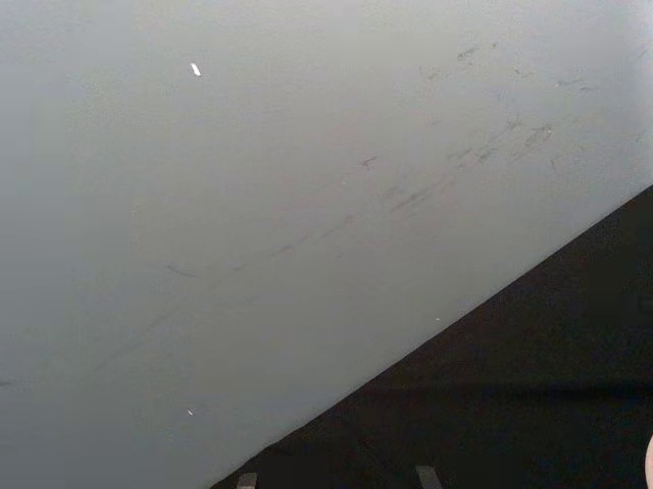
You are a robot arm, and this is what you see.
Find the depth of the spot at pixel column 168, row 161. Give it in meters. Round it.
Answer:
about 0.36 m
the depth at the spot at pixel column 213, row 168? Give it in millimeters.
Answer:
about 377 mm
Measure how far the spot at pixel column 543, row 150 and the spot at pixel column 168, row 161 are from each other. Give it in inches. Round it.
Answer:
about 18 in
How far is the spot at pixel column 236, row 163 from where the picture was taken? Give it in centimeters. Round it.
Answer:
about 38 cm
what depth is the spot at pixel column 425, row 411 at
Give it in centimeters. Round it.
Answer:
about 40 cm
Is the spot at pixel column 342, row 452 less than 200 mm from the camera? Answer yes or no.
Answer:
no
